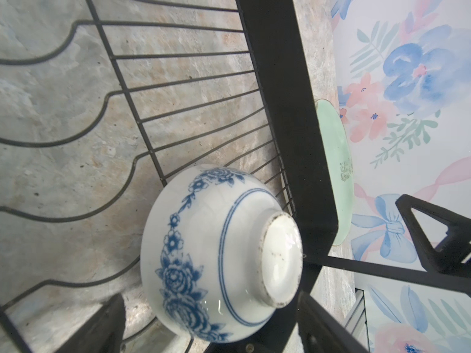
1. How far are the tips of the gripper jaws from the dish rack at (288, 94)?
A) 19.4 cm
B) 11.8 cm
A) 19.4 cm
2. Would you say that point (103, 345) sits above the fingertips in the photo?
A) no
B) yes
A) no
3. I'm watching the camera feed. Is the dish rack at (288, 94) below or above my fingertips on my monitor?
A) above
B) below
A) above
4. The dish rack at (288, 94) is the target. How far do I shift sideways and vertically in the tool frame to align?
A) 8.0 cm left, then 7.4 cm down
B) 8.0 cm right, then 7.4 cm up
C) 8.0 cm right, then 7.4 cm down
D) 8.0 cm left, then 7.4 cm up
B) 8.0 cm right, then 7.4 cm up
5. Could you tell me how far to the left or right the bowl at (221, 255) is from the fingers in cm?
0.5 cm right
